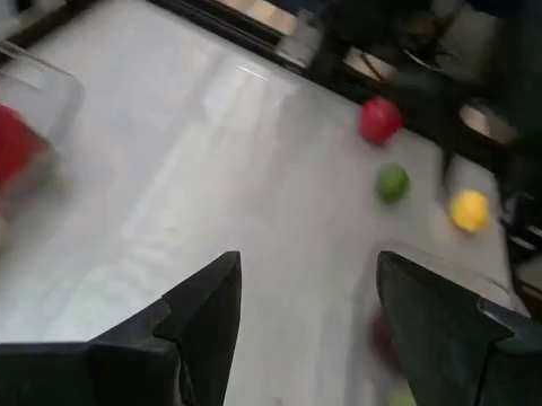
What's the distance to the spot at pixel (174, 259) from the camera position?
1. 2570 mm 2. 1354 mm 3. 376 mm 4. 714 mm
3
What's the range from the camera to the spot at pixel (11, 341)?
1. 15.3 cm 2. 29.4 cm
2
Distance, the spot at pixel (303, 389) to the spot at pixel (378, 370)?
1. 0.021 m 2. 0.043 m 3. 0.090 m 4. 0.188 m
3
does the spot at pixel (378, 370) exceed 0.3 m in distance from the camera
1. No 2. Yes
2
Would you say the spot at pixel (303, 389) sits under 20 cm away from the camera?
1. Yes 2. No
2
